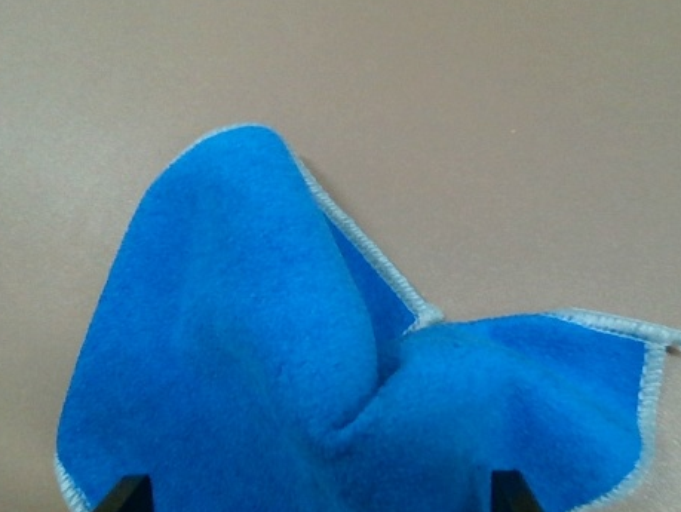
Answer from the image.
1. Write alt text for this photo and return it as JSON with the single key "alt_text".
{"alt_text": "A crumpled blue cloth with pale stitched edges lying on a plain brownish surface, with two dark tips at the bottom of the frame."}
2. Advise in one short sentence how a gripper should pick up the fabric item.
Pinch a raised fold and lift it gently, since the fabric is soft and will change shape.
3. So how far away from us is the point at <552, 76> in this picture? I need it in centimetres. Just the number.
22.3
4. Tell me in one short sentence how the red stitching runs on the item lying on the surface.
The stitching is pale whitish-grey rather than red, and it runs along the edges of the cloth.
